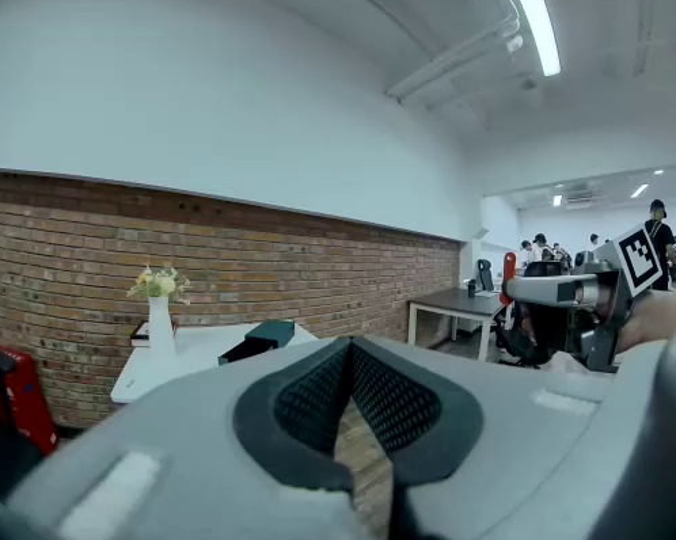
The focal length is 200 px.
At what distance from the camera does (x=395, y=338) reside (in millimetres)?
1957

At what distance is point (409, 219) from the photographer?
1.762m

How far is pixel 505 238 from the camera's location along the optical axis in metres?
4.105

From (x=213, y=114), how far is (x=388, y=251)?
1.647 metres

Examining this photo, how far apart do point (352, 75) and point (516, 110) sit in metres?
2.604

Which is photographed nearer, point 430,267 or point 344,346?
point 344,346

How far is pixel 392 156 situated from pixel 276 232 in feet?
4.019

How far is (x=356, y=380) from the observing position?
10.3 cm

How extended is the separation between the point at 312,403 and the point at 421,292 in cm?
230.8

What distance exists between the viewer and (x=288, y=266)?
1271 millimetres

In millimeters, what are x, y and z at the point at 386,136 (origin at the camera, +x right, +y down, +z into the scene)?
(426, -1170, 1536)

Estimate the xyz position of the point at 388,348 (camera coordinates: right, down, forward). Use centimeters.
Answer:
(2.4, 3.8, 9.6)

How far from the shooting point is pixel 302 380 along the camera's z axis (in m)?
0.072

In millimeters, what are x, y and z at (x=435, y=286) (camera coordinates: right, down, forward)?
(1180, 229, 2372)

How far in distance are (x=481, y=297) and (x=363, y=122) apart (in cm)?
212.6

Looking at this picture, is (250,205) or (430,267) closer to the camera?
(250,205)

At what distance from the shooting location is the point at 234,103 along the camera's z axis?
82.6 cm

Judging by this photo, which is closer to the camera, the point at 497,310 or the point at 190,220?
the point at 190,220

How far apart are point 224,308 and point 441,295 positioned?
7.135 feet

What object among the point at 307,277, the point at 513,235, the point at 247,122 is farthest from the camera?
the point at 513,235

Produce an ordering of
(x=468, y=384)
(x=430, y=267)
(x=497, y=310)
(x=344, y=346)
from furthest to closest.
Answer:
1. (x=430, y=267)
2. (x=497, y=310)
3. (x=344, y=346)
4. (x=468, y=384)

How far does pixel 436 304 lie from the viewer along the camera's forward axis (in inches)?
71.68

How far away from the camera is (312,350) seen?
96 mm
